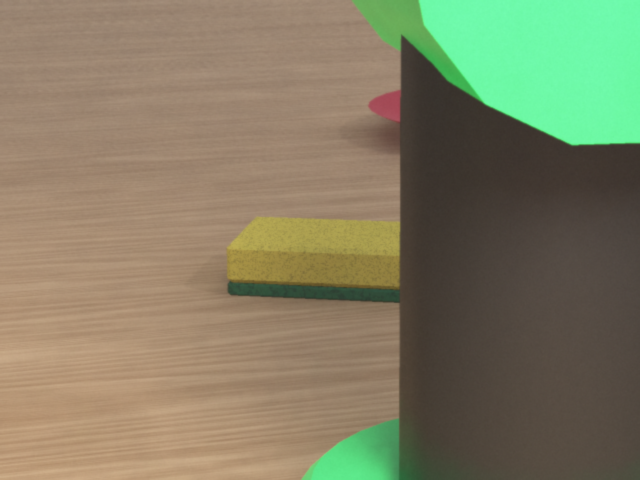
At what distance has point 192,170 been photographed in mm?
1027

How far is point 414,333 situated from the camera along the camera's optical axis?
426 mm

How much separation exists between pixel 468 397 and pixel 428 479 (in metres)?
0.028

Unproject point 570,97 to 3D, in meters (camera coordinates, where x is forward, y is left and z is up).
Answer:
(0.369, -0.056, 0.032)

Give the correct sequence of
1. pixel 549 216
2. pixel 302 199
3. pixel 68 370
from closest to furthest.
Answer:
pixel 549 216 → pixel 68 370 → pixel 302 199

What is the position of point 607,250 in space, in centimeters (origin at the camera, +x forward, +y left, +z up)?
(39.8, -6.9, -0.3)

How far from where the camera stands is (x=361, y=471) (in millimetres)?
461

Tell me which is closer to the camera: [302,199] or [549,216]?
[549,216]

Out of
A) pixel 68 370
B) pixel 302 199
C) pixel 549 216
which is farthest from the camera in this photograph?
pixel 302 199

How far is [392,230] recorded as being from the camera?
774 mm

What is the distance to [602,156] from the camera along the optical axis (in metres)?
0.392

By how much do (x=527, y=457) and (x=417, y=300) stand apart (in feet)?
0.159

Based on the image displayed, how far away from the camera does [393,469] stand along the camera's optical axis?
0.462 meters

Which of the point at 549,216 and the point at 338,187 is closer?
the point at 549,216

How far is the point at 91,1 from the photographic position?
1.985 m

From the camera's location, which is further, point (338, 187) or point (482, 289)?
point (338, 187)

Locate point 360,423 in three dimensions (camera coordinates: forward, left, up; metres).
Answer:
(0.596, -0.015, -0.066)

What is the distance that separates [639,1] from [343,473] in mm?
164

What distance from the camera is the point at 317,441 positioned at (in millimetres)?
579

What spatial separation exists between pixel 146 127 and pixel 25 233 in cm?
30.9

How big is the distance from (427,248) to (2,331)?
33.7 centimetres

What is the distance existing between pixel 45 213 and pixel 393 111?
30.6cm

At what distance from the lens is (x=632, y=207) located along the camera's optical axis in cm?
39.6
